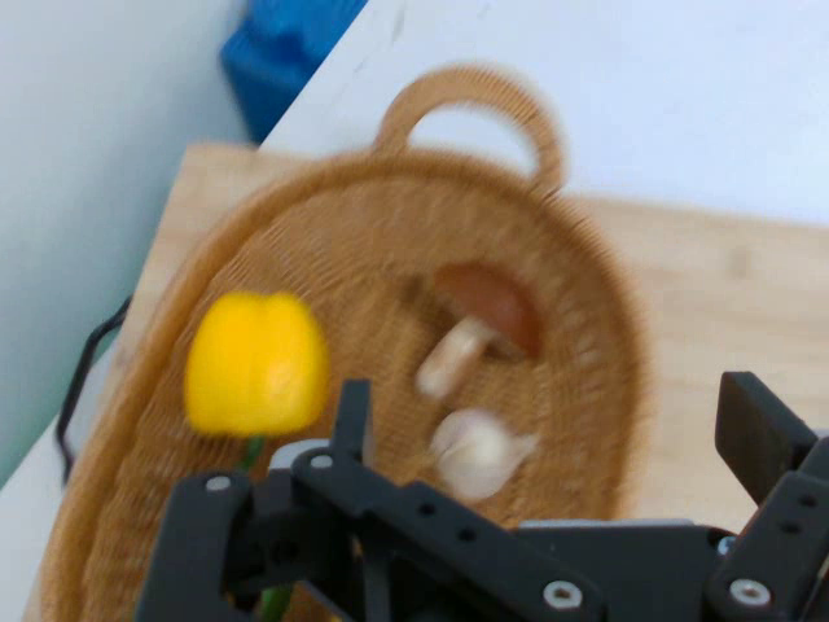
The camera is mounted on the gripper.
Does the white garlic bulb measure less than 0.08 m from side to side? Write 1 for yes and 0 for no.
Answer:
1
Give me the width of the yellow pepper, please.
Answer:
0.078 m
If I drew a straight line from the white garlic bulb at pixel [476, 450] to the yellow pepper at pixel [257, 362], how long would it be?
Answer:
0.123 m
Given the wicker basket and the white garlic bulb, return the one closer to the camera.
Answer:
the white garlic bulb
